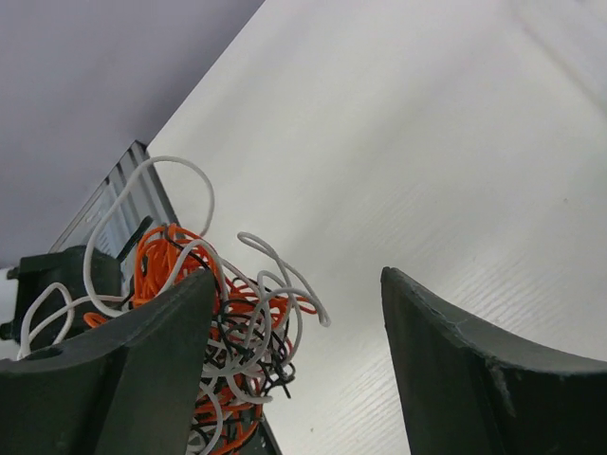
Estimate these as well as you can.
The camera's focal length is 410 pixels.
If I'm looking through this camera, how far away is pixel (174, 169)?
519 mm

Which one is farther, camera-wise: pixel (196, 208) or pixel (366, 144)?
pixel (196, 208)

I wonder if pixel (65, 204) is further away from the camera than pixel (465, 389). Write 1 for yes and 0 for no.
1

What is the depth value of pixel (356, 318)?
311 mm

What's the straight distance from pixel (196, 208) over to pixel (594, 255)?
373 mm

